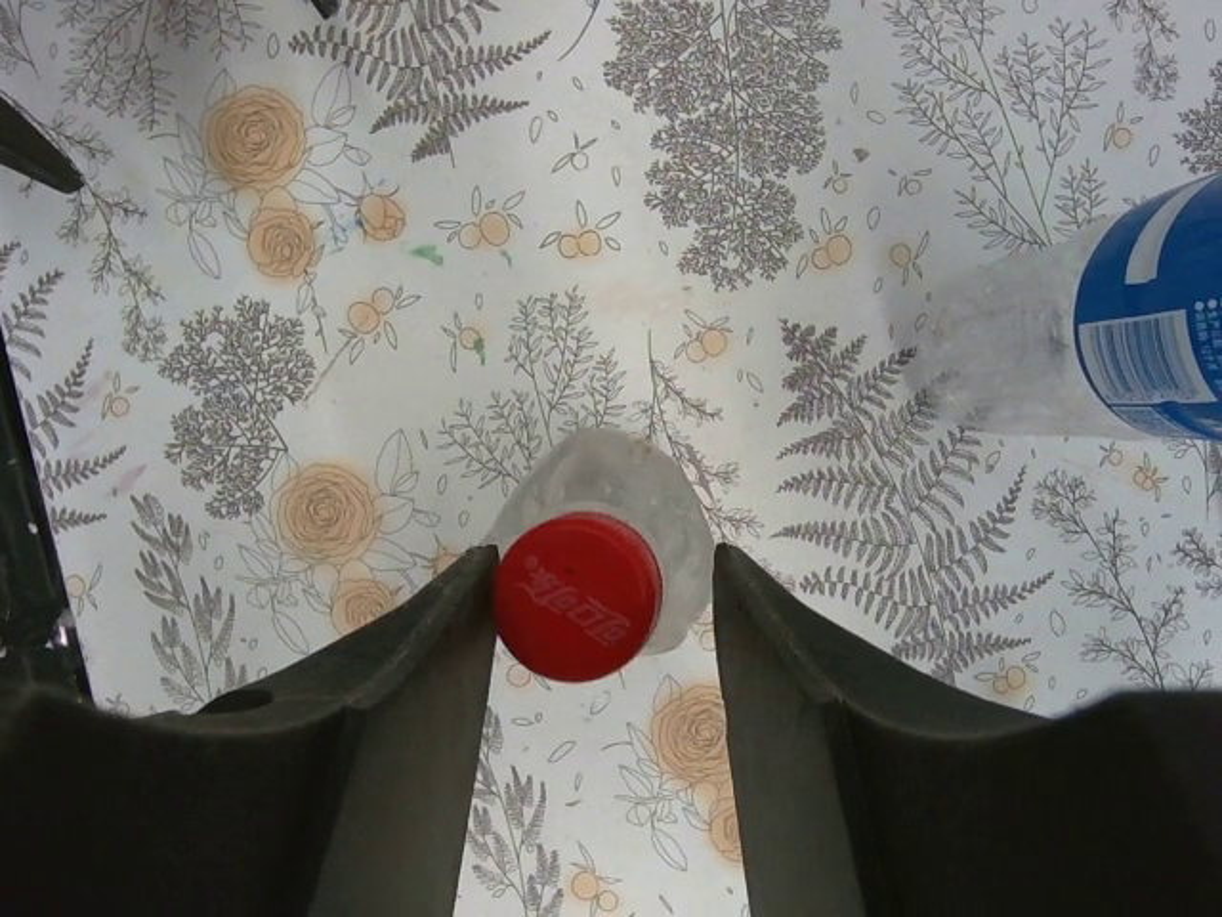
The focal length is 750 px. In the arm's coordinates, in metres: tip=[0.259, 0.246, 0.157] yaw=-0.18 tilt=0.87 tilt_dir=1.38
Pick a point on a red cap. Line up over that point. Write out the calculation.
Red cap: at (579, 581)
Going straight down, the gripper lands at: (604, 563)
Error right in the picture ≈ -0.004 m
Error up in the picture ≈ -0.001 m
Picture right, in the arm's axes = (cos(yaw), sin(yaw)) = (cos(-0.18), sin(-0.18)) = (0.984, -0.179)
Picture up, in the arm's axes = (-sin(yaw), cos(yaw)) = (0.179, 0.984)
Move = error right * picture right + error up * picture up = -0.004 * (0.984, -0.179) + (-0.001) * (0.179, 0.984) = (-0.004, 0.000) m
Goal = tip + move = (0.259, 0.246) + (-0.004, 0.000) = (0.255, 0.246) m
Distance to move = sqrt((-0.004)^2 + 0.000^2) = 0.004 m
Lined up already (within 0.02 m)? 0.004 < 0.02, so yes
